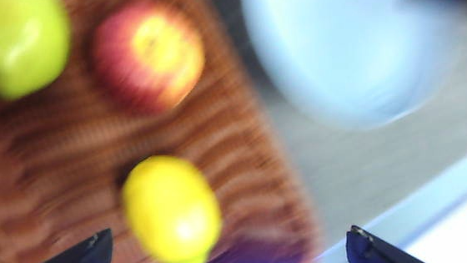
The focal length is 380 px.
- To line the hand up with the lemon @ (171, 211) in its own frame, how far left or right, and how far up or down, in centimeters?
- 3.7 cm to the left, 3.7 cm down
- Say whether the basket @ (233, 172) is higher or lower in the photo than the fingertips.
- higher
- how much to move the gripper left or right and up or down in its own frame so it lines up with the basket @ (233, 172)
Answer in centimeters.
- 0.2 cm to the right, 4.3 cm down
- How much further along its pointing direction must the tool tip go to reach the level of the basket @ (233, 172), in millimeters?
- 171 mm
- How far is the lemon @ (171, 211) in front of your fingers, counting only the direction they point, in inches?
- 3.6 in
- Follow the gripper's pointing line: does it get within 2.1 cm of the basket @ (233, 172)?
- no
